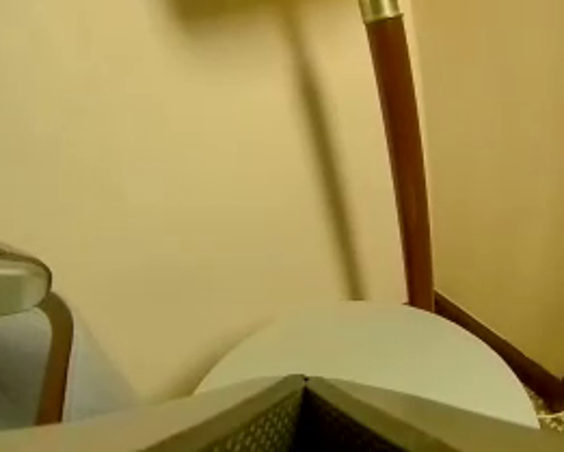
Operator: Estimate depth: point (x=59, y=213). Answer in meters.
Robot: About 0.633 meters.
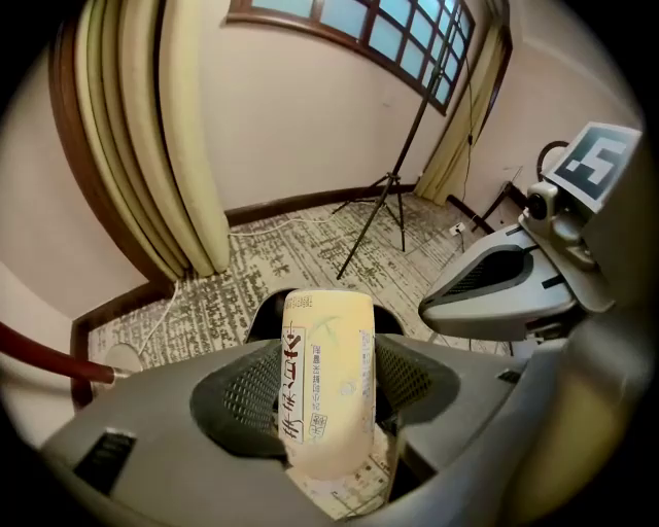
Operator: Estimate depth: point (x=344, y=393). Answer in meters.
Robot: About 0.081 meters.
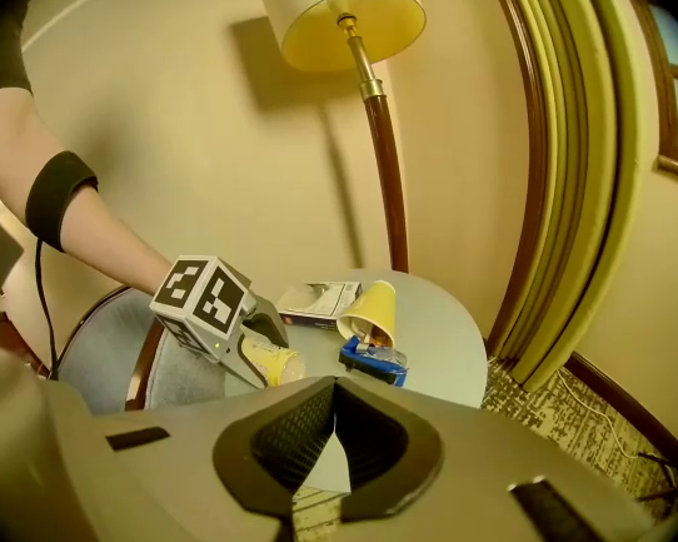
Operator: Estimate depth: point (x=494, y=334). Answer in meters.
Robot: About 0.653 meters.
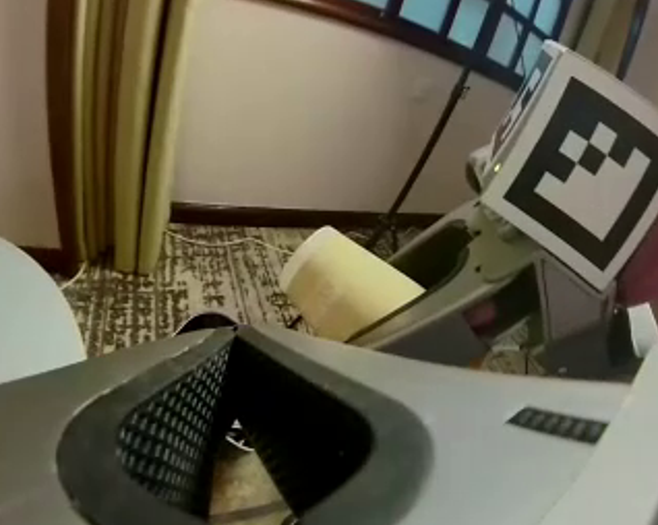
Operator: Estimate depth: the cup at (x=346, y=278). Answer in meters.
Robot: About 0.208 meters.
